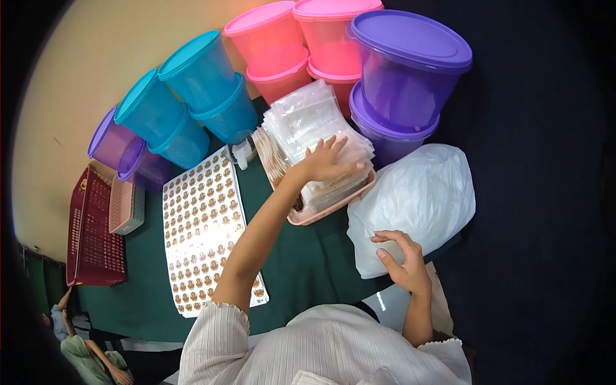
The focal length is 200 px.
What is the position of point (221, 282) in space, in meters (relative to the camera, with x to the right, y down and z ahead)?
(-0.134, 0.141, 0.243)

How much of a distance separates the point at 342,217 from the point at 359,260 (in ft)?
0.439

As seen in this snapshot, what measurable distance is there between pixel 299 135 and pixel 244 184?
0.814 ft

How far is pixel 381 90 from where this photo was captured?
0.310 m

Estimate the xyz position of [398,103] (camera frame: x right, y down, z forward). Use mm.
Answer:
(159, -155, 318)

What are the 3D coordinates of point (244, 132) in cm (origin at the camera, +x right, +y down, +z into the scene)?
(-23.0, -18.1, 61.6)

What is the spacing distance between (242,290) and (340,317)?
6.90 inches

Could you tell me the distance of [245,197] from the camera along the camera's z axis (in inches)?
21.83

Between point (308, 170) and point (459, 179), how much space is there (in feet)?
1.055

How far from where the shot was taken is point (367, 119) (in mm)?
370

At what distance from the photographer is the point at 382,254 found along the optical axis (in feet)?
0.867

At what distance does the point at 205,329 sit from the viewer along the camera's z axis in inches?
6.56

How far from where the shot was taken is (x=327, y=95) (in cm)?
41.9

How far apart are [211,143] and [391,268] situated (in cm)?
70.4

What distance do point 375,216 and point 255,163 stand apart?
399 millimetres

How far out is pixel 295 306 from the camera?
42.6 cm

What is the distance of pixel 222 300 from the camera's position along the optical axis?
0.710 feet

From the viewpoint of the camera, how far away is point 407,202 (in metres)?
0.325
